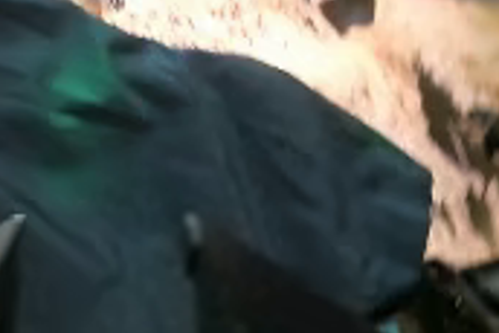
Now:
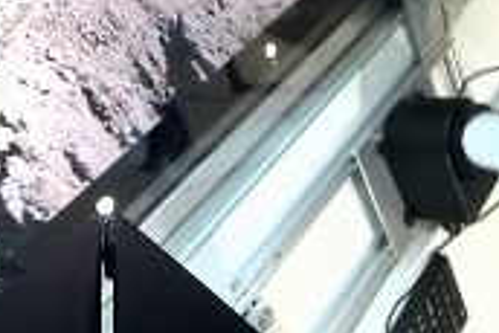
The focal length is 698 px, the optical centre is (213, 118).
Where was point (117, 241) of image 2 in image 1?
on the gripper
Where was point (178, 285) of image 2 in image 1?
on the gripper
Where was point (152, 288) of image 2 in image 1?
on the gripper
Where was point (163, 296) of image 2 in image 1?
on the gripper
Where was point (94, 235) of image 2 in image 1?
on the gripper
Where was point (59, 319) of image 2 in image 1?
on the gripper
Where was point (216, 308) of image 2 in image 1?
on the gripper
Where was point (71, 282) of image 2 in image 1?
on the gripper
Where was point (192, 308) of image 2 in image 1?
on the gripper
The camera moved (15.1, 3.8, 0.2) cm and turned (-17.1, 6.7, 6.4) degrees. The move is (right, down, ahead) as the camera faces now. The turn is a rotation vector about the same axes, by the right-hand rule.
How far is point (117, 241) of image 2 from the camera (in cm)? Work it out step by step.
In image 1: it moves with the camera, so can't triangulate
Depth: about 14.4 cm
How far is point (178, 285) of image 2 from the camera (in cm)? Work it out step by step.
In image 1: it moves with the camera, so can't triangulate
Depth: about 12.3 cm
